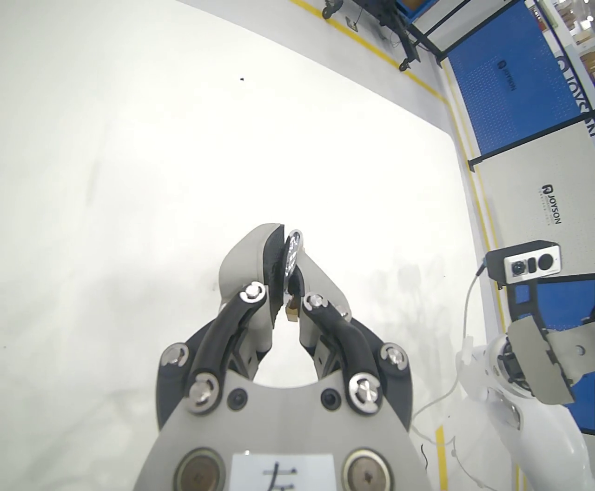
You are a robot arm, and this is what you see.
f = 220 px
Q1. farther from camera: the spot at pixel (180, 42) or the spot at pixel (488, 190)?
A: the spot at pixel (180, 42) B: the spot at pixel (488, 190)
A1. B

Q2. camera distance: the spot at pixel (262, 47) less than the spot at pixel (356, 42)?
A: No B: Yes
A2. B

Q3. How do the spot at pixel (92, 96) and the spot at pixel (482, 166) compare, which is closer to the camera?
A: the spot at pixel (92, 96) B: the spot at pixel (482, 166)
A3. A

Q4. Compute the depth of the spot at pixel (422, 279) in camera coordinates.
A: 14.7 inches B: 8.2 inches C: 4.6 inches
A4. A

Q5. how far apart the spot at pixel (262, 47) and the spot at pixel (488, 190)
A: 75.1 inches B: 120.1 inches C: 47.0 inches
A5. B

